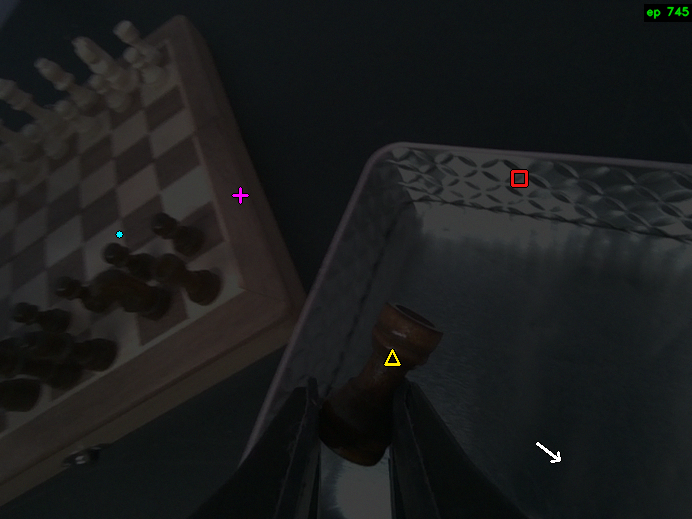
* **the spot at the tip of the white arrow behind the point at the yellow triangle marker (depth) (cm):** 6.3
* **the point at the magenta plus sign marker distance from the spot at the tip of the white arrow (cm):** 18.4
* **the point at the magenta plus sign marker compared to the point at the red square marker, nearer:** point at the red square marker
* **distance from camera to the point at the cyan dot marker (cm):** 25.1
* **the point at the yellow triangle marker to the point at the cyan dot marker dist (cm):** 22.2
